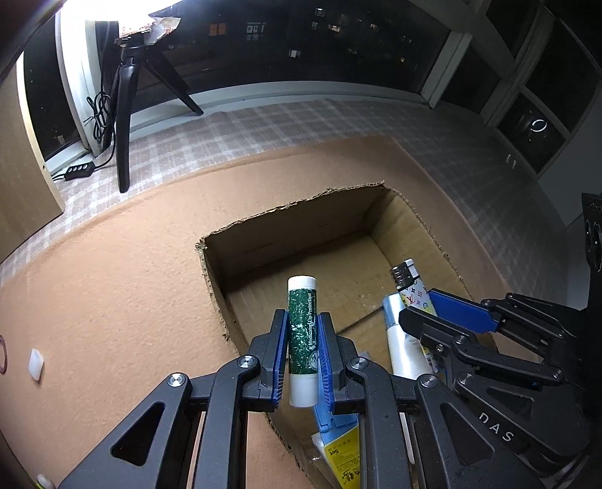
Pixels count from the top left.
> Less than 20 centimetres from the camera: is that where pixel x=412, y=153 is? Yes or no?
no
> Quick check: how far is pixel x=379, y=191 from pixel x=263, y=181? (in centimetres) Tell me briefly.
Close to 12.7 centimetres.
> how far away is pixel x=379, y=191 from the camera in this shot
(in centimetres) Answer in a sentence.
Pixel x=379, y=191 sits about 20.3 centimetres away.
